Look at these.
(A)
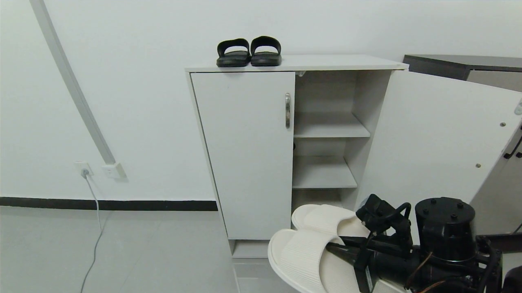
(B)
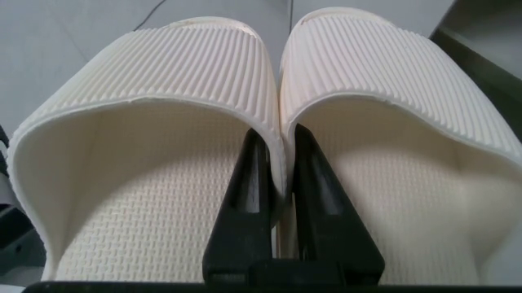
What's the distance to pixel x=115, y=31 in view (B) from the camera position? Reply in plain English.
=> The camera is 923 millimeters from pixel x=115, y=31 in view (B).
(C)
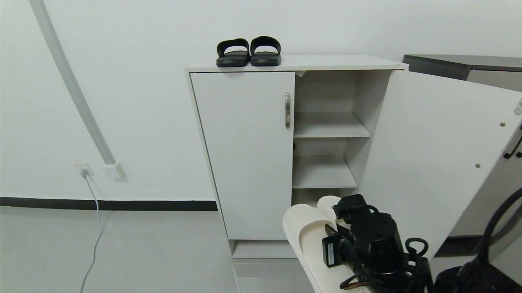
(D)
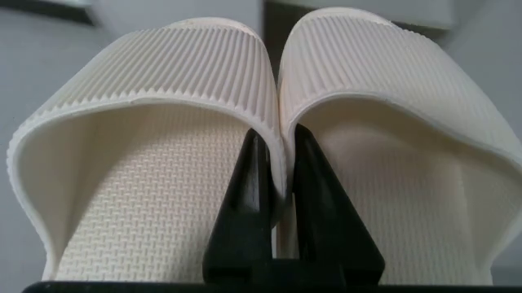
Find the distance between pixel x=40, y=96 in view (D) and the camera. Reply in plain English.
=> 380 millimeters.
